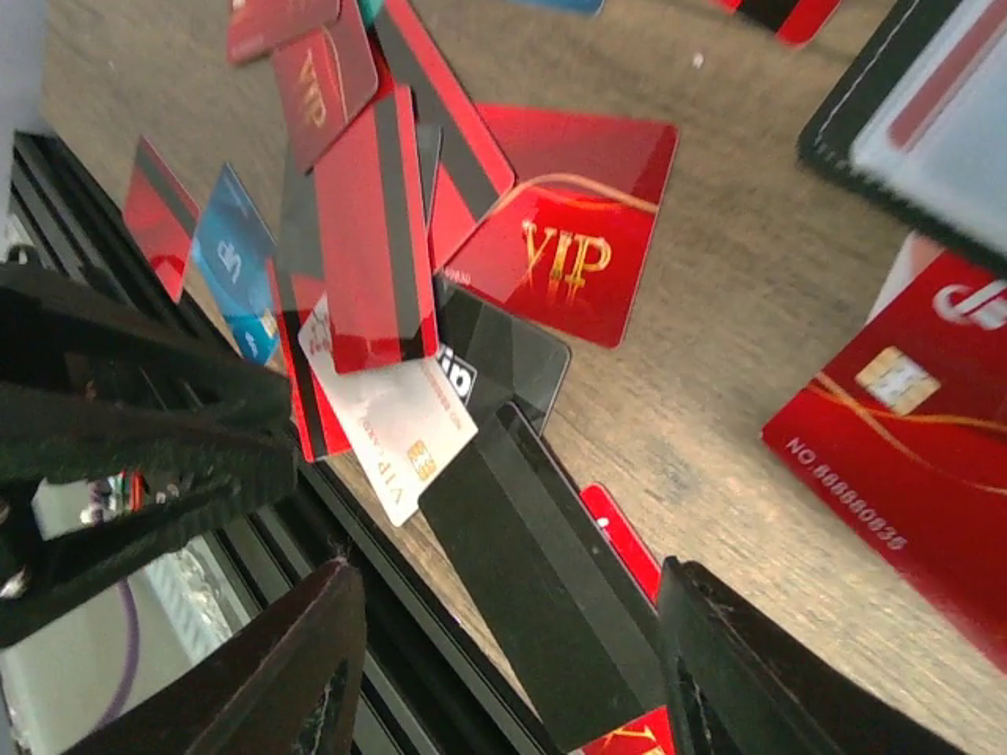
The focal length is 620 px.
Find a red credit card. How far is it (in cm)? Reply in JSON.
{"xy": [557, 255], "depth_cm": 16.0}
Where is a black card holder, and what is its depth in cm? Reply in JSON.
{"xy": [903, 35], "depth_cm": 10.8}
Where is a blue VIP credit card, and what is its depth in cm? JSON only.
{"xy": [232, 243], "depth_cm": 27.1}
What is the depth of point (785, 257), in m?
0.125
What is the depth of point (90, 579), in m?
0.142
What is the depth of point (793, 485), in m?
0.127
